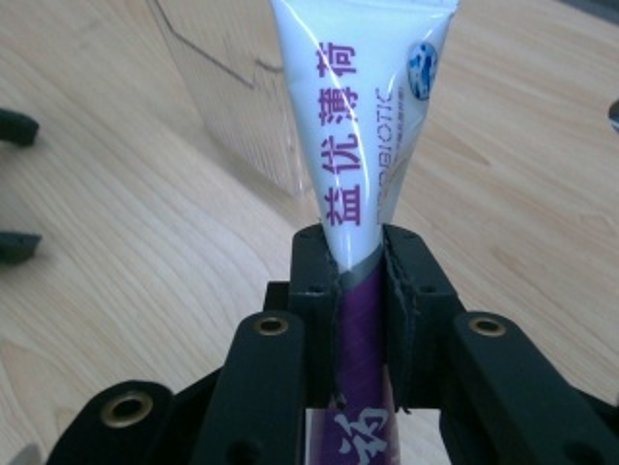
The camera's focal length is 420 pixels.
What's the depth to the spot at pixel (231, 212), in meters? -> Around 0.269 meters.
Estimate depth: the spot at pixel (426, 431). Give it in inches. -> Around 8.0 inches.
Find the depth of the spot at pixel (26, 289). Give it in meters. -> Around 0.251 meters.
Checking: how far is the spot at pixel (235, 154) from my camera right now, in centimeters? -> Around 29.0 centimeters.
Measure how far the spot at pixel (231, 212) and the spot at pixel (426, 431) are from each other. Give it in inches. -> Around 6.6 inches.
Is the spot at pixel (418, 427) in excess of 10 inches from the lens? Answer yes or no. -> No.
